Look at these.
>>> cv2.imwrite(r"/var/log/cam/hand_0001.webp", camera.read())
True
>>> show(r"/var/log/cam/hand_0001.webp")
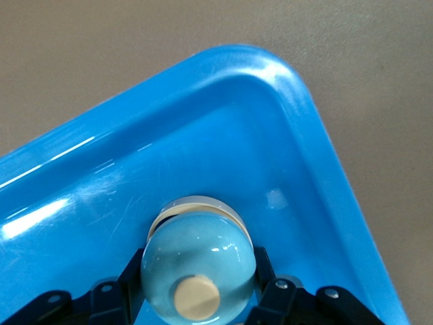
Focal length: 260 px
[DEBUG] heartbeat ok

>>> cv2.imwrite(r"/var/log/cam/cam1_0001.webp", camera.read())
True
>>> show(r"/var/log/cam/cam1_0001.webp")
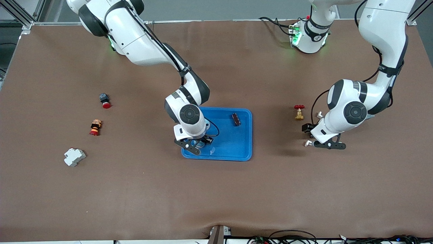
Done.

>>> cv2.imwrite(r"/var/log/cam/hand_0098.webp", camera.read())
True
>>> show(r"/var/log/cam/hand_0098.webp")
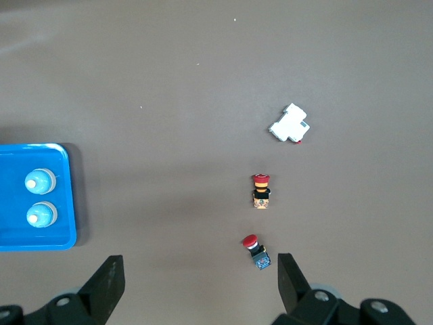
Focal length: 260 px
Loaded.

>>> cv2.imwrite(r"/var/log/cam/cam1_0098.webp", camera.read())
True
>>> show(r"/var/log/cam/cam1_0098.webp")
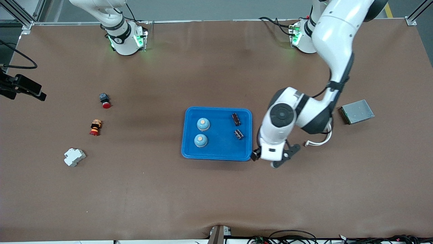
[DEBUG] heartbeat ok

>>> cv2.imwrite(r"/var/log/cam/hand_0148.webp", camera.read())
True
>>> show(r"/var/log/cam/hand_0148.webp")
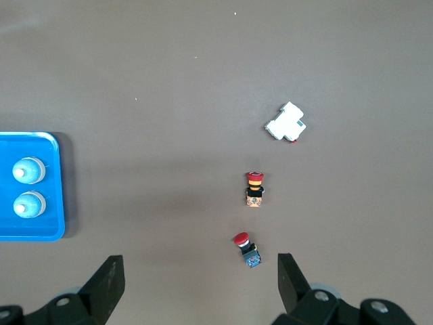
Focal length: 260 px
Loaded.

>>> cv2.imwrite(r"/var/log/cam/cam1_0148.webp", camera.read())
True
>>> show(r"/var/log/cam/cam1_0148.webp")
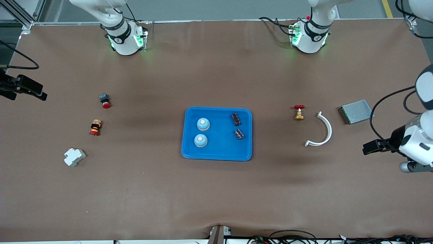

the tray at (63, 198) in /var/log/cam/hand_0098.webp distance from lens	0.652 meters
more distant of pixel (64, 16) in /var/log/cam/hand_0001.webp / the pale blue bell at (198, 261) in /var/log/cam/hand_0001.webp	Pixel (64, 16) in /var/log/cam/hand_0001.webp
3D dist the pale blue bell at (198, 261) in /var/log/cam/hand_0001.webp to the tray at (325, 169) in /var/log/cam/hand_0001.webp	0.072 meters
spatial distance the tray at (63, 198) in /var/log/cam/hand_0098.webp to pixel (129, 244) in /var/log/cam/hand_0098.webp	0.201 meters
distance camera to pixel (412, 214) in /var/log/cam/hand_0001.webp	0.158 meters
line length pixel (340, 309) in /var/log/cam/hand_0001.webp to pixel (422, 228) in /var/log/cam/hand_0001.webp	0.104 meters
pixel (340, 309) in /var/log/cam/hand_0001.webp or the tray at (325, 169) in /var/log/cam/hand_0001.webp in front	Pixel (340, 309) in /var/log/cam/hand_0001.webp
